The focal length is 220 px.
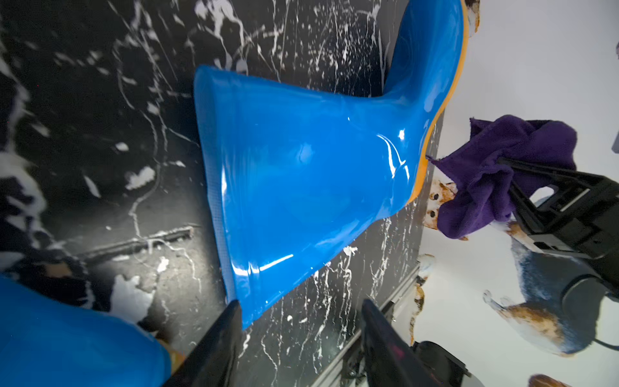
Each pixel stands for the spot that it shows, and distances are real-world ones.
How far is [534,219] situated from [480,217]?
4.3 cm

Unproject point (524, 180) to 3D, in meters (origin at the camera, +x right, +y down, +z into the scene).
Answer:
(0.242, -0.009, 0.234)

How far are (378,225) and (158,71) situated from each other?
34.4 cm

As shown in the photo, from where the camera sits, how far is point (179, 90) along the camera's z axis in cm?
12.4

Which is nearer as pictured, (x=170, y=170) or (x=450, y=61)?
(x=170, y=170)

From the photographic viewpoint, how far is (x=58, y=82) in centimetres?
9.2

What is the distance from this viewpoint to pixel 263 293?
0.168m

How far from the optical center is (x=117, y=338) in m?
0.097

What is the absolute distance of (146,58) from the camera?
11.1 cm

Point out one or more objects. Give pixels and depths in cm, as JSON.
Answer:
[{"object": "cloth", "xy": [496, 180], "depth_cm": 23.7}]

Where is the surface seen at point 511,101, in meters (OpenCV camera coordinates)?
(0.464, -0.183, 0.478)

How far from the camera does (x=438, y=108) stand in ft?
0.805

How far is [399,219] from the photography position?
0.437 m

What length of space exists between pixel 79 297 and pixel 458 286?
0.743 m

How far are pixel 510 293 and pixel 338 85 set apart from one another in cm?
63.4

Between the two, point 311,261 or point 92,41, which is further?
point 311,261

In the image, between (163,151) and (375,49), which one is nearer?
(163,151)

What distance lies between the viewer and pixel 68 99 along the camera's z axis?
0.095m
